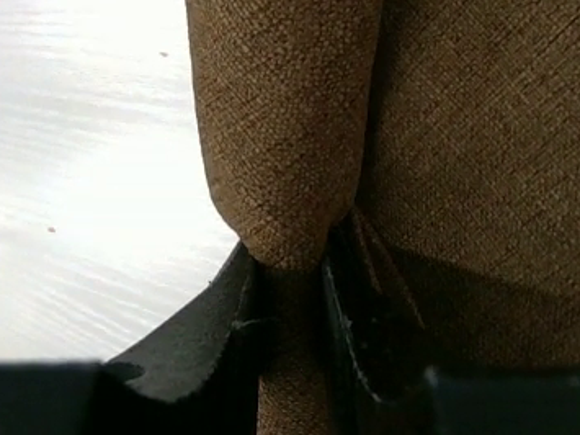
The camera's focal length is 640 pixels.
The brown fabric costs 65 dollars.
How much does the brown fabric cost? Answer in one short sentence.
The brown fabric costs 65 dollars.

How far from the camera would you say the napkin at x=294, y=66 is in centimeters? Roughly is fine. Don't use digits.
eleven centimetres

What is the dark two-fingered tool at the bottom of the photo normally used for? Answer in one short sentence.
It is normally used for grasping and holding objects.

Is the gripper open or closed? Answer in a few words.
Closed on the brown fabric

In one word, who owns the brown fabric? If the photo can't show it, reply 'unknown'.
Unknown

